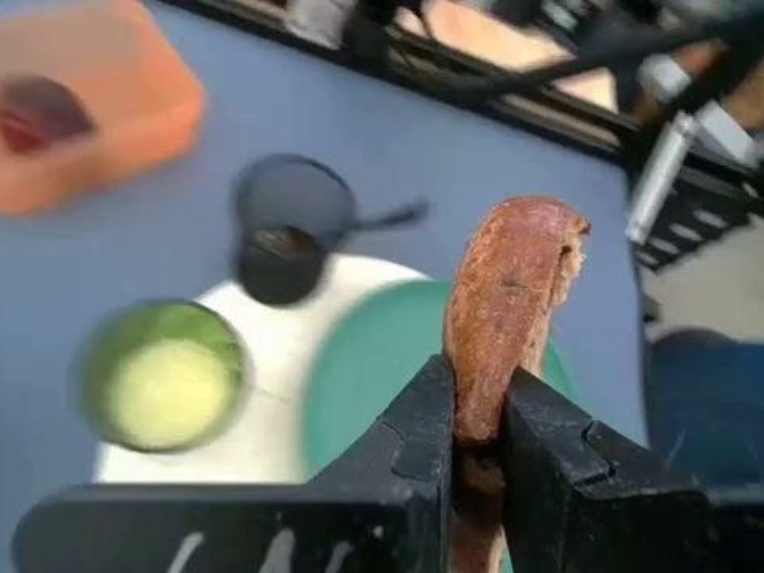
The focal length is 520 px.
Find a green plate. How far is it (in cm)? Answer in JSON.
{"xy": [384, 341], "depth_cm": 45.3}
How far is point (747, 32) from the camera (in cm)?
48.3
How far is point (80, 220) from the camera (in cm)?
40.9
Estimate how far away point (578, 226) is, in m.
0.119
